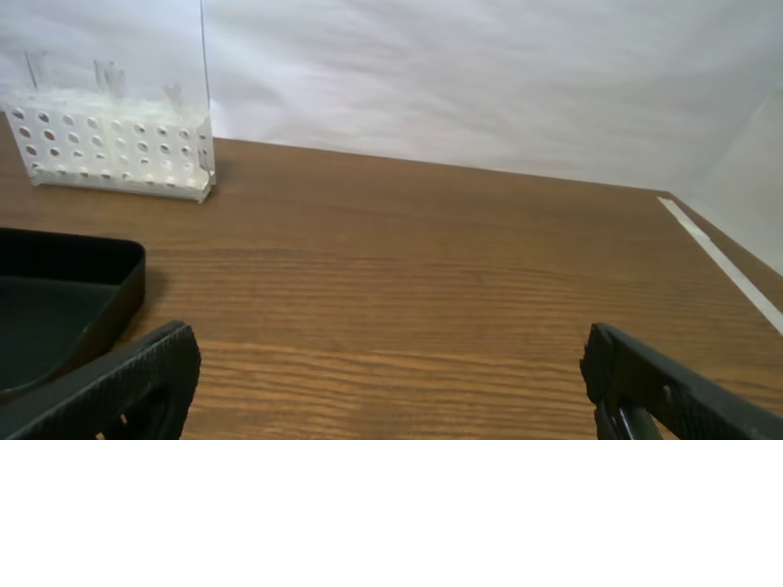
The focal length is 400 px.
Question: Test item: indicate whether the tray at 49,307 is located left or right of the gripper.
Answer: left

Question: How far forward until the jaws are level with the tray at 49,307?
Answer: 0.158 m

